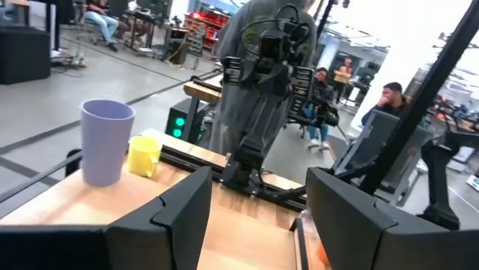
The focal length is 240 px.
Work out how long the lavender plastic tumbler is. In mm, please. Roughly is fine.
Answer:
It comes to about 144 mm.
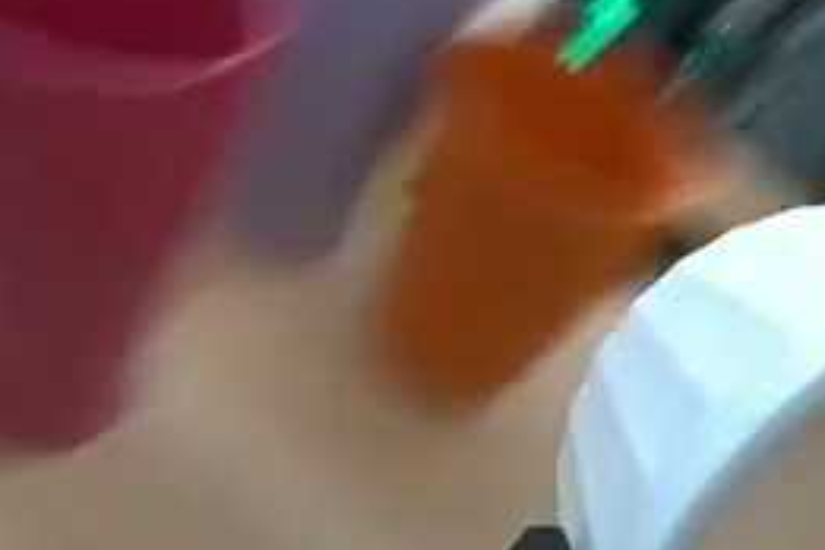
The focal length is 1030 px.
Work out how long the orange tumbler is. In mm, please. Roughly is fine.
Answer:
It comes to about 100 mm.
